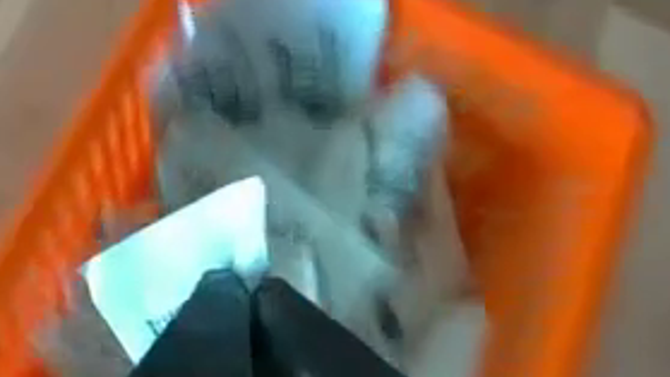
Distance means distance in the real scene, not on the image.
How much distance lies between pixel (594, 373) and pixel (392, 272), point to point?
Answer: Approximately 8.0 cm.
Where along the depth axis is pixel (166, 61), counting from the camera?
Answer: Approximately 16.9 cm.
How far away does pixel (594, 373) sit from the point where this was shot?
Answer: Approximately 23.4 cm.
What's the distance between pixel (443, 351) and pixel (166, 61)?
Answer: Approximately 9.3 cm.
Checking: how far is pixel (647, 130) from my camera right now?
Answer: Approximately 19.1 cm.
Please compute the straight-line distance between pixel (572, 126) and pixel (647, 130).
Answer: Approximately 1.6 cm.
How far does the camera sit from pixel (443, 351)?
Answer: Approximately 19.1 cm.
